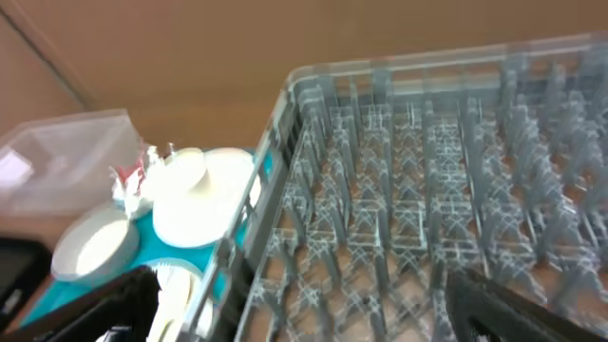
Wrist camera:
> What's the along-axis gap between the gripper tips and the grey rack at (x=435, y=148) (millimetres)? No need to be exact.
358 mm.
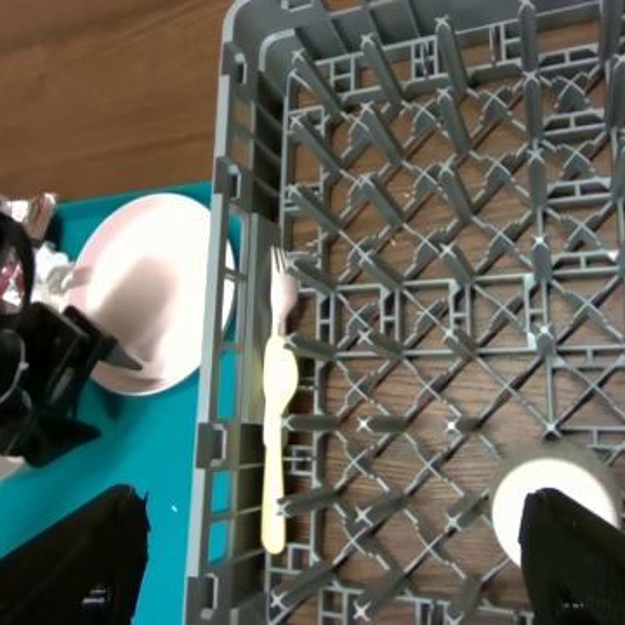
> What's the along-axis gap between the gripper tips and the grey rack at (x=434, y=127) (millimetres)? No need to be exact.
390 mm.
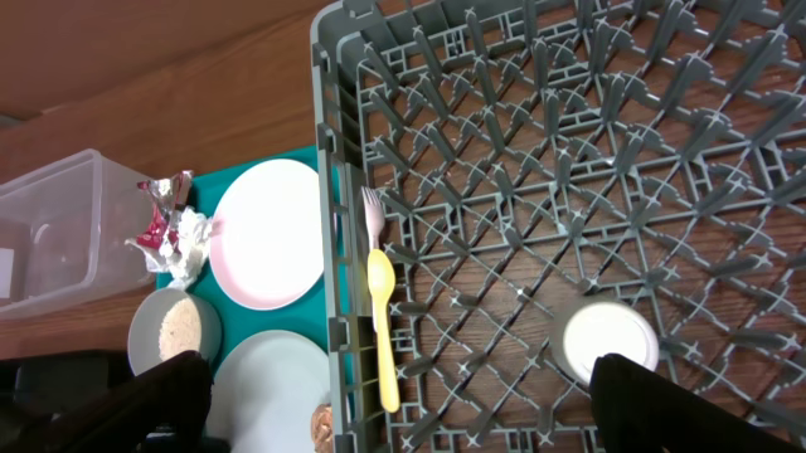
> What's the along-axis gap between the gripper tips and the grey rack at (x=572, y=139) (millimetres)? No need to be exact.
324 mm.
